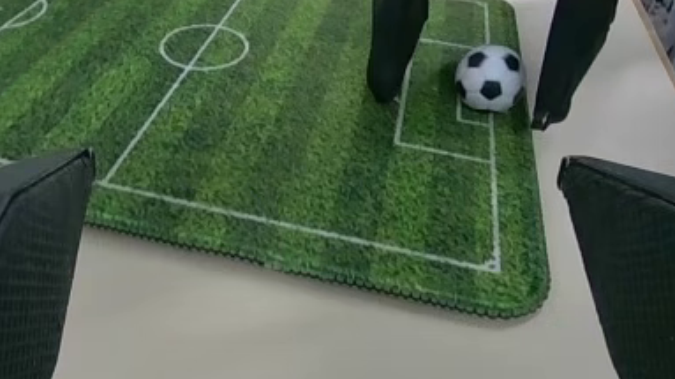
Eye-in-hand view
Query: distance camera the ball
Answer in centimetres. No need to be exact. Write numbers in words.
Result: twenty-three centimetres
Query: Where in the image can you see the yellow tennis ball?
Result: yellow tennis ball not found
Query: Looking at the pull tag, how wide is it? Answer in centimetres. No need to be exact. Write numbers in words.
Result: can't see any pull tag
